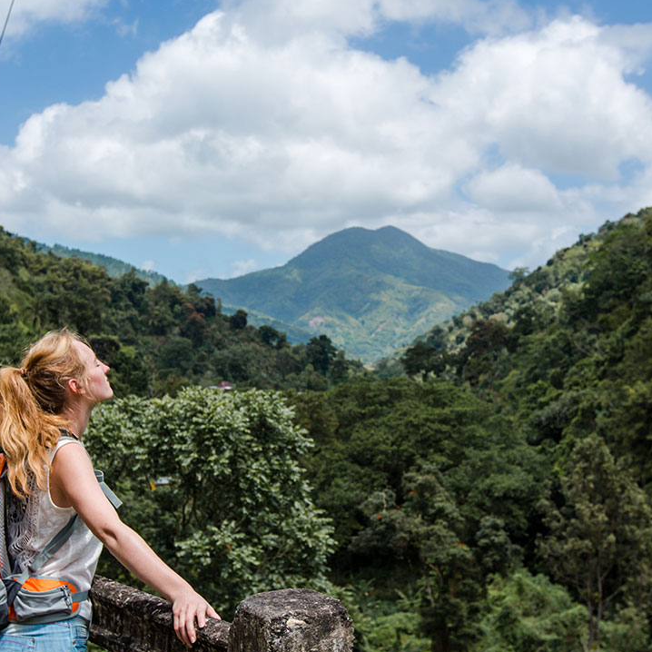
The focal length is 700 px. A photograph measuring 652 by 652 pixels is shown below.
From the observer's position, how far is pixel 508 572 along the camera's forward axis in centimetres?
1996

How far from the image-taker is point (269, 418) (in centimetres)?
1064

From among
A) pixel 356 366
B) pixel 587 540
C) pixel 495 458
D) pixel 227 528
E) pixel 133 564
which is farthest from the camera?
pixel 356 366

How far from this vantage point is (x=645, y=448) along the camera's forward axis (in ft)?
75.7

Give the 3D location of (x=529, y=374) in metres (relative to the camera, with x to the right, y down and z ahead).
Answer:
(12.35, 2.96, 42.03)

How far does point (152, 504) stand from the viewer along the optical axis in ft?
37.7

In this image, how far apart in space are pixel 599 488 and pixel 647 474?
10.9 m

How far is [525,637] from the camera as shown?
1773cm

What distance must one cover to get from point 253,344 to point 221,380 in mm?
11953

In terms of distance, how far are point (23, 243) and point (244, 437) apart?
63.5 m

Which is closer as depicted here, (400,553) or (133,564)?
(133,564)

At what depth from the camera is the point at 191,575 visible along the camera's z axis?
9998mm

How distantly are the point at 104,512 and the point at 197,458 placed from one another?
898 centimetres

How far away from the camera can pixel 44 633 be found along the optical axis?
67.1 inches

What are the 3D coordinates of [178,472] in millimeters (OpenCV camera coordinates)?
(-2223, 2216, 10608)

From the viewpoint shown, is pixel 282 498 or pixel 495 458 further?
pixel 495 458

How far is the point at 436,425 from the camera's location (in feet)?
81.6

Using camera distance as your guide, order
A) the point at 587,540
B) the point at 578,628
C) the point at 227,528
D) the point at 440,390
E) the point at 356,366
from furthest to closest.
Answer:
the point at 356,366 → the point at 440,390 → the point at 578,628 → the point at 587,540 → the point at 227,528

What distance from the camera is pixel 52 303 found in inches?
1792

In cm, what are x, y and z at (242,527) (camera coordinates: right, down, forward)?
(-128, 312, 1086)

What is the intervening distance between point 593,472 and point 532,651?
7.23 m

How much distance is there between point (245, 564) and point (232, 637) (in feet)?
28.0

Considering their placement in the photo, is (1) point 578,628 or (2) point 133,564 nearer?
(2) point 133,564
